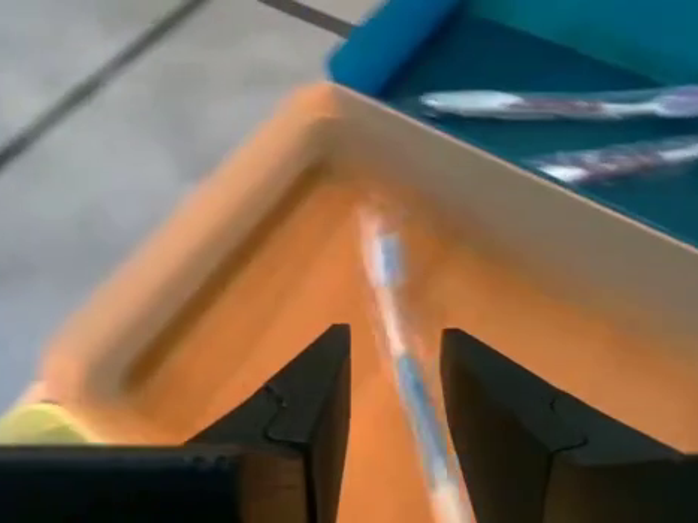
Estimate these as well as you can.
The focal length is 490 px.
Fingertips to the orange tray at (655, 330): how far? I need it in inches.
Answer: 7.0 in.
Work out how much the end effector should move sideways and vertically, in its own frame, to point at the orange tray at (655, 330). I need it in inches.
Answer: 5.2 in right, 1.9 in down.
